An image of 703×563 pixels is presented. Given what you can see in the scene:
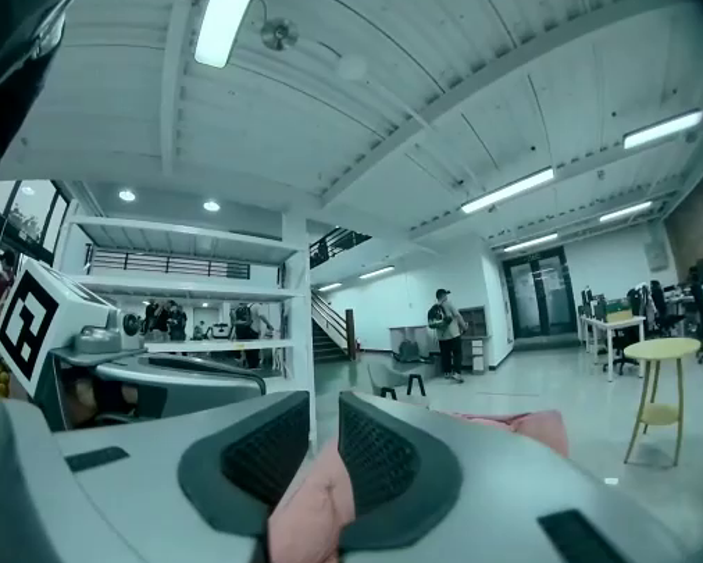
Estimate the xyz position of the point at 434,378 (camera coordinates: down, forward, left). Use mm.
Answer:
(1770, 3566, -1549)

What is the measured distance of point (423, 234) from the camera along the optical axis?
3.891 meters

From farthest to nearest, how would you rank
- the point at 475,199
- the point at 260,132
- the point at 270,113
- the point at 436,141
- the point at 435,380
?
1. the point at 435,380
2. the point at 475,199
3. the point at 436,141
4. the point at 260,132
5. the point at 270,113

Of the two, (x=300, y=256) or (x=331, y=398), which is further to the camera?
(x=331, y=398)

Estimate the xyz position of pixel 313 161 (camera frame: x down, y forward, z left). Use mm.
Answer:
(-1375, 2194, 413)

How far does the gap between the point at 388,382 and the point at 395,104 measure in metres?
2.459

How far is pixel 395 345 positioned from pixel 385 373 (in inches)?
128.75

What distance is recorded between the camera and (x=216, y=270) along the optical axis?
21.552 feet

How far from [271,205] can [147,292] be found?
1.707 meters

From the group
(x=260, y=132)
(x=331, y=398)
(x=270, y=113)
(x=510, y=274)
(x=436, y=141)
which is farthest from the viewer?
(x=510, y=274)

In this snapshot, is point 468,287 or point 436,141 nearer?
point 436,141

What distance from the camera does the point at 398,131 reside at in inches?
71.38

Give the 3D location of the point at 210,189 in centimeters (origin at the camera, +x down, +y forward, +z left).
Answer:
(-107.1, 197.3, 158.5)

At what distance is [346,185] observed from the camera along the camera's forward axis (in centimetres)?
240.0

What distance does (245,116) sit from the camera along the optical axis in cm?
145.0

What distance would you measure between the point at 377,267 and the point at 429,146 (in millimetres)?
3872

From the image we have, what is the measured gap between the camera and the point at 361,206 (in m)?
3.209

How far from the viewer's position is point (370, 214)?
3.458 m

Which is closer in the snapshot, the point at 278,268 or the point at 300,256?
the point at 300,256

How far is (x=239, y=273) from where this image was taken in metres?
7.021

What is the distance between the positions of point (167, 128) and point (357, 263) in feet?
16.131

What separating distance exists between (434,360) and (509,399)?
2035mm

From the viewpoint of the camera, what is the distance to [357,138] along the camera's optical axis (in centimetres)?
192.0
